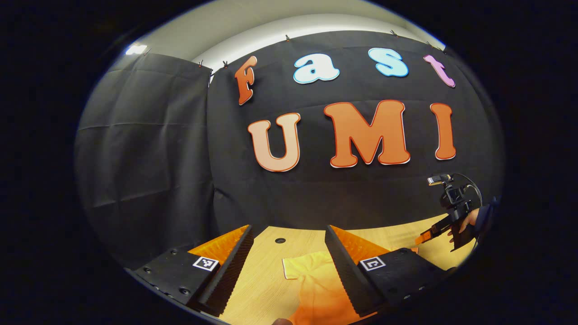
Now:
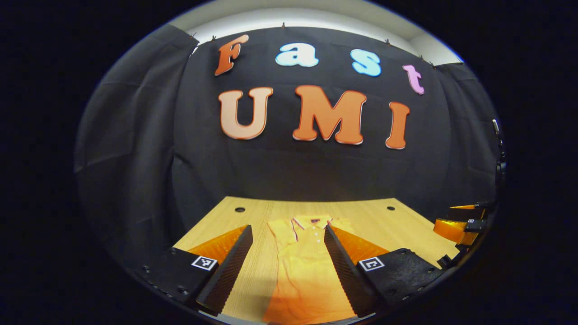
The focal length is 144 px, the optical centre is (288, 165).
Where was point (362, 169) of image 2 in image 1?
[413, 191]
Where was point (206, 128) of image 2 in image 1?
[244, 161]
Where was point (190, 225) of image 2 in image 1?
hidden
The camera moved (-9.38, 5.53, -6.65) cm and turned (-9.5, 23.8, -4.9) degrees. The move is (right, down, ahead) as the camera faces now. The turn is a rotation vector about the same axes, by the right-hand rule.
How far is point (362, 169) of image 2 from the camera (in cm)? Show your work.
Match in image 1: (413, 191)
Lens distortion: too large to triangulate
Estimated depth ≈ 70.1 cm
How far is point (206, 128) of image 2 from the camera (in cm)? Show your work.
Match in image 1: (244, 161)
Lens distortion: too large to triangulate
Estimated depth ≈ 71.9 cm
